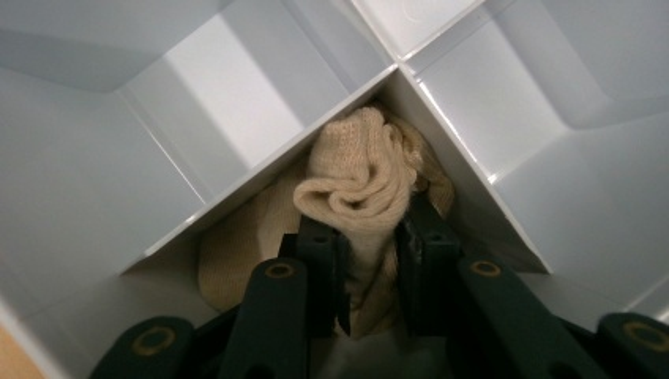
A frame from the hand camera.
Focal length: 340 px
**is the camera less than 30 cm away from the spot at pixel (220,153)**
Yes.

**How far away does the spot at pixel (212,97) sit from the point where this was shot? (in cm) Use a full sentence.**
From the lens, the spot at pixel (212,97) is about 12.7 cm away.

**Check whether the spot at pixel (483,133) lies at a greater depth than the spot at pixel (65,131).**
Yes.

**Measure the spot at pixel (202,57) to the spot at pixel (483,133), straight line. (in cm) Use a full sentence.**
The distance from the spot at pixel (202,57) to the spot at pixel (483,133) is 10.8 cm.

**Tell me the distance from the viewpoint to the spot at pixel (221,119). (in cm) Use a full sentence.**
The camera sees the spot at pixel (221,119) at a depth of 12.7 cm.

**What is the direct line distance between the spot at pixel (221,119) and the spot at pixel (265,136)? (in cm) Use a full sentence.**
Measured point to point, the spot at pixel (221,119) and the spot at pixel (265,136) are 1.8 cm apart.

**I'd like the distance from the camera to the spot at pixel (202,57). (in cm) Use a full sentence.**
Along the camera's viewing axis, the spot at pixel (202,57) is 12.6 cm out.

